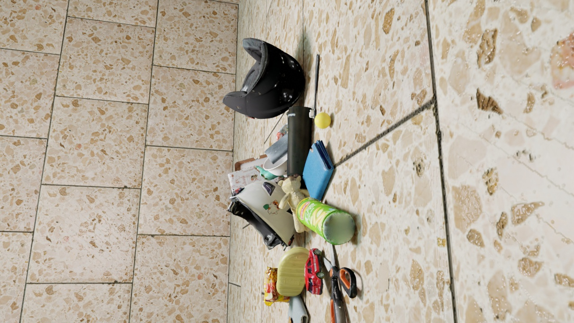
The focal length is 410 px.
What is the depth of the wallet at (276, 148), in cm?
126.2
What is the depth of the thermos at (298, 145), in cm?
116.2
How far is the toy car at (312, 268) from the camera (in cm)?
98.3
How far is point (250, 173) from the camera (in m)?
1.387
